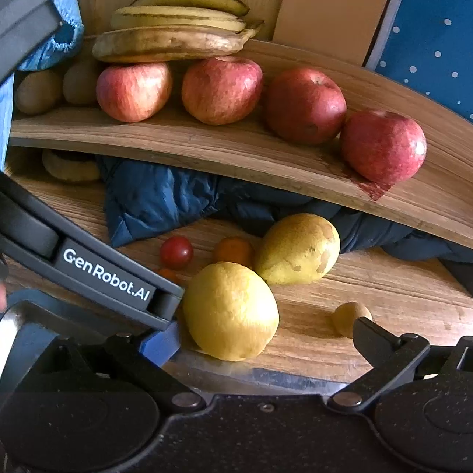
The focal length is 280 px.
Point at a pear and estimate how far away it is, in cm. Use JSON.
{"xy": [297, 249], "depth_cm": 17.7}
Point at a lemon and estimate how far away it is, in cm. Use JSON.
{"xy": [230, 310], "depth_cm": 14.0}
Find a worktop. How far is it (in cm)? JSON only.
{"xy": [393, 291], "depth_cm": 22.9}
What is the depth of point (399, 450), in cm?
3.7
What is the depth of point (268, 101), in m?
0.191
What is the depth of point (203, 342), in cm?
14.9
